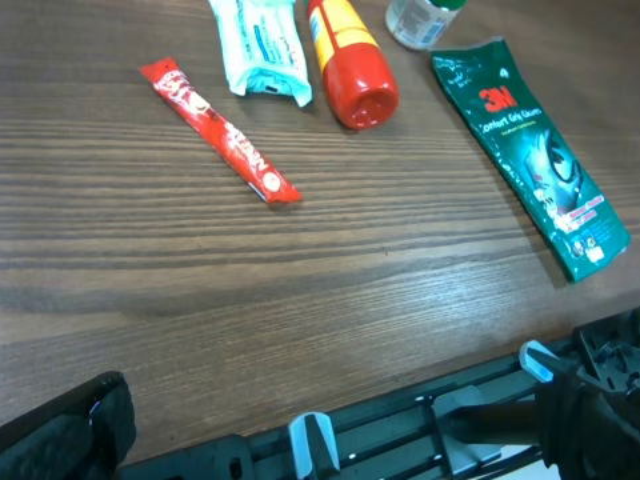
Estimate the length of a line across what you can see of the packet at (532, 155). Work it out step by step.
Actual span ≈ 28.8 cm
Endpoints: (463, 48), (604, 267)
Span in pixels = √((604 - 463)² + (267 - 48)²) = 260 px
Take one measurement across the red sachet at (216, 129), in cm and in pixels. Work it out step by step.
Actual span ≈ 14.9 cm
Endpoints: (153, 63), (286, 202)
Span in pixels = √((286 - 153)² + (202 - 63)²) = 192 px
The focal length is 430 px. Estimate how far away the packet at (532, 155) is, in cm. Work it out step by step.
Distance = focal length × actual span / span in pixels = 430 × 28.8 / 260 = 47.6 cm
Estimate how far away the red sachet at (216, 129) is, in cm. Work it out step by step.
Distance = focal length × actual span / span in pixels = 430 × 14.9 / 192 = 33.4 cm
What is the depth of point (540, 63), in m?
0.588
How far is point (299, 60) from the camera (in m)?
0.371
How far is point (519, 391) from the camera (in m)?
0.344
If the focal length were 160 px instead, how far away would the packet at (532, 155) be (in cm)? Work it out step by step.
Distance = focal length × actual span / span in pixels = 160 × 28.8 / 260 = 17.7 cm
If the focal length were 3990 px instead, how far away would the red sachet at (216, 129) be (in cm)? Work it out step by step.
Distance = focal length × actual span / span in pixels = 3990 × 14.9 / 192 = 309.6 cm
